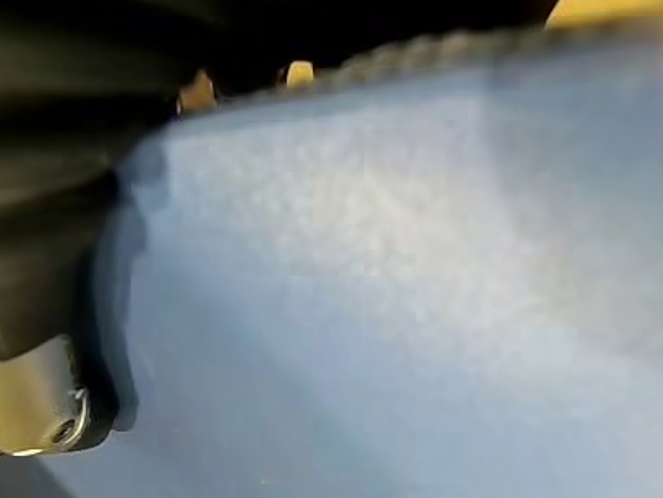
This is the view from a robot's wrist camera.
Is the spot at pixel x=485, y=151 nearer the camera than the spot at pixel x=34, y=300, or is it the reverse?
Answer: the spot at pixel x=485, y=151
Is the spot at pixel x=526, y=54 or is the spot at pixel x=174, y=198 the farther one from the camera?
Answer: the spot at pixel x=174, y=198
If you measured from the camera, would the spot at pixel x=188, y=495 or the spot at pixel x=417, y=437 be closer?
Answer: the spot at pixel x=417, y=437
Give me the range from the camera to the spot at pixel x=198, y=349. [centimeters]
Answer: 7.5cm
